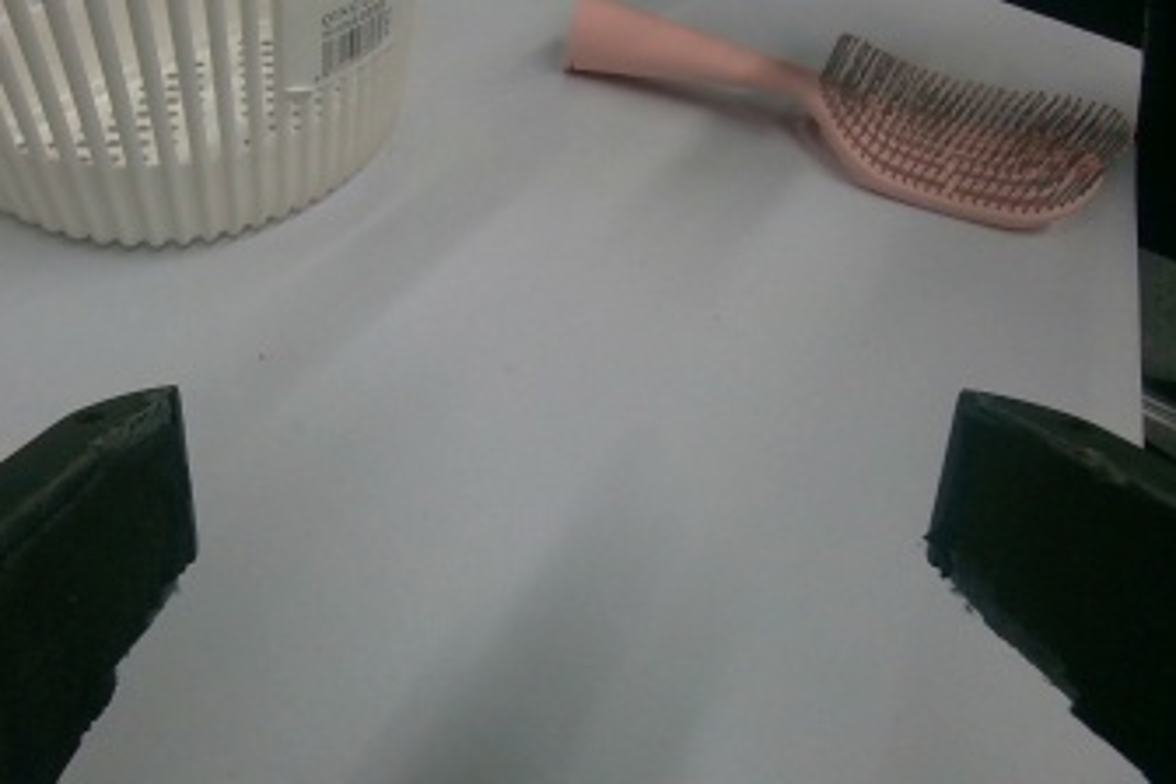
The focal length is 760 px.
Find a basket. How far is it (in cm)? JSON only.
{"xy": [155, 89], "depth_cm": 17.9}
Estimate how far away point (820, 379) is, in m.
0.231
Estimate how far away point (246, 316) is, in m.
0.210
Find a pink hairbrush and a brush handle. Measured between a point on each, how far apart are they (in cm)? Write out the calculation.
Pink hairbrush: at (995, 155), depth ~ 32.2 cm
Brush handle: at (624, 40), depth ~ 30.8 cm
Gap in the image plane ~ 16.6 cm
Depth gap = 32.2 - 30.8 = 1.4 cm
Total distance = sqrt(gap in the image plane**2 + depth gap**2) = sqrt(16.6**2 + 1.4**2) = 16.7 cm
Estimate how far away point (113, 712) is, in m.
0.142
